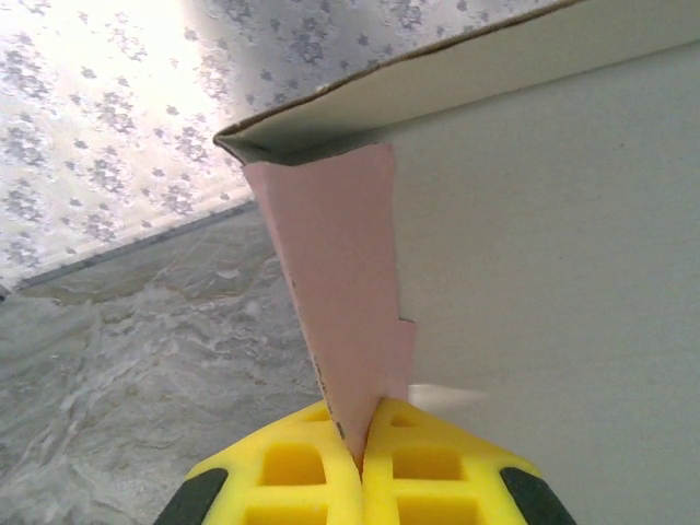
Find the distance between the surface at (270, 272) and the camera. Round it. 19 in.
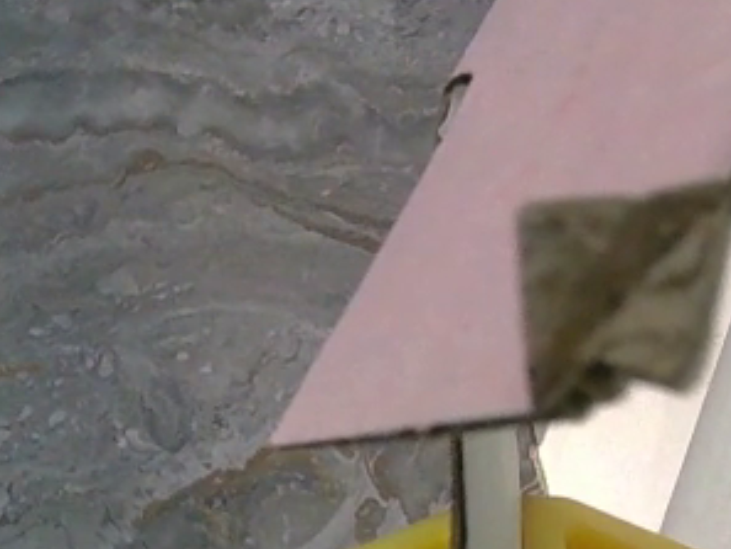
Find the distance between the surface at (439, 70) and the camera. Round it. 10 in.
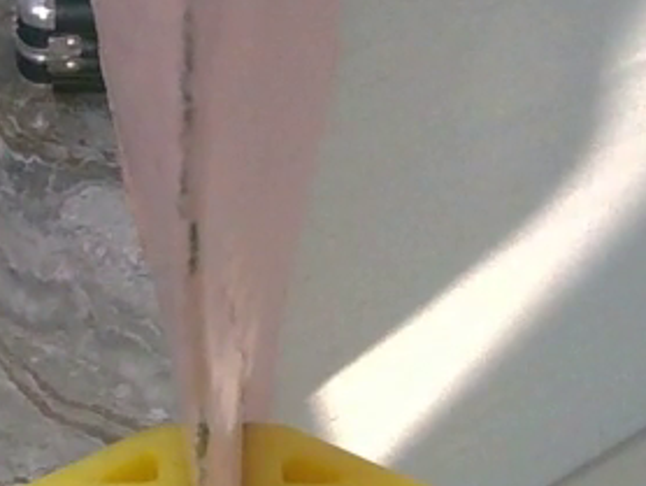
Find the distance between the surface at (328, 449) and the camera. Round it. 3 in.
